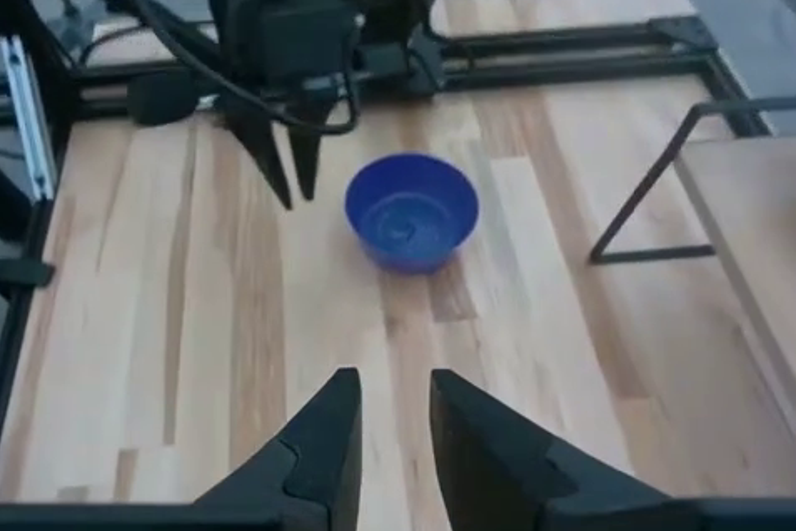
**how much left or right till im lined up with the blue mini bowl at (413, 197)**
Right 57 mm

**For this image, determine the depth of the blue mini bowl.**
536 mm

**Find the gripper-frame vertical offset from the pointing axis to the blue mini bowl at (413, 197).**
Down 44 mm

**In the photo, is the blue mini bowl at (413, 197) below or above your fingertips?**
Above

